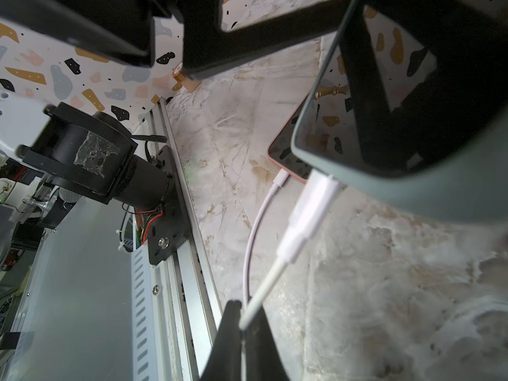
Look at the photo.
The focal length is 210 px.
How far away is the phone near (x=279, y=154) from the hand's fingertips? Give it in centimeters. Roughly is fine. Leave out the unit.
15

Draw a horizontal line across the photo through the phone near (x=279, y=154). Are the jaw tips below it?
yes

